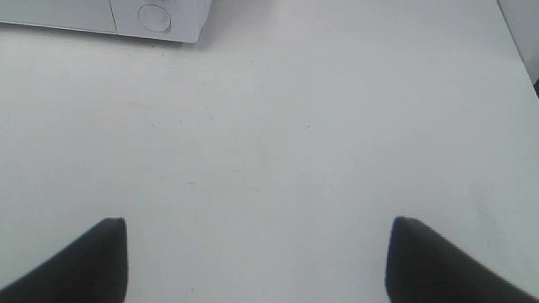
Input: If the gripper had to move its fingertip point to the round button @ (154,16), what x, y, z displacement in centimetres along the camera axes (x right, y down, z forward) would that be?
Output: (-11.4, -15.7, 37.3)
